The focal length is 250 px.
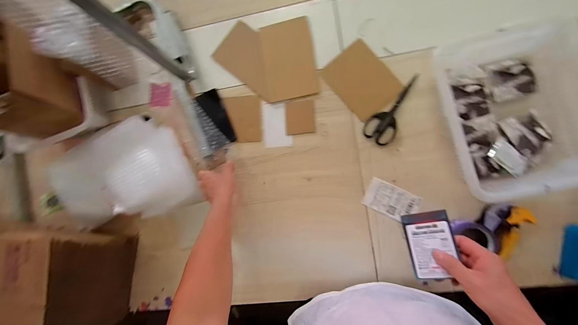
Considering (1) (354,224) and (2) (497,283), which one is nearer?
(2) (497,283)

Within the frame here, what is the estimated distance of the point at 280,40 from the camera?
0.705 m

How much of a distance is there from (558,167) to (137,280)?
109.0cm

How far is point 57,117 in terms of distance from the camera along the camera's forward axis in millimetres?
707

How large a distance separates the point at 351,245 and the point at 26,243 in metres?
0.746

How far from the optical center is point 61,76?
66.1 centimetres

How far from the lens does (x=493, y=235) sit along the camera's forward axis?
1.771 feet

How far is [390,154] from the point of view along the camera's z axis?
0.634 meters

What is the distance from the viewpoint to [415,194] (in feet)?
2.082

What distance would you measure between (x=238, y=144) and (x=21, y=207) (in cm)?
75.8

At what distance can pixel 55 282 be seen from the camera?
0.529 metres

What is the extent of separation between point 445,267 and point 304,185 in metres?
0.356

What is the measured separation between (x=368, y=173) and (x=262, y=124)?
1.036ft

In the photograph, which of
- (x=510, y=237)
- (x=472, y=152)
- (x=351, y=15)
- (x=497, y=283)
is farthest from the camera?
(x=351, y=15)

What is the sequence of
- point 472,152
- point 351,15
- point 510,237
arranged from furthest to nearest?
point 351,15 > point 472,152 > point 510,237

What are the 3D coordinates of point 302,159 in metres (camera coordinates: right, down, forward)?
(0.036, -0.008, 0.663)

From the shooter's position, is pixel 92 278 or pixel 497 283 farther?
pixel 92 278

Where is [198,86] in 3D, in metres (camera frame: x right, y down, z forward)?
(-0.264, -0.223, 0.721)

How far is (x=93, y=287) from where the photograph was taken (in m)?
0.615

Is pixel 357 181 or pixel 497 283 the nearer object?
pixel 497 283

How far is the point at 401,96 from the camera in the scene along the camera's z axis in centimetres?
63.6

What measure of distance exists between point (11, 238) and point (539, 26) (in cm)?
121.2

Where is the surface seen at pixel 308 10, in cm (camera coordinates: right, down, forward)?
(5.4, -42.3, 68.7)
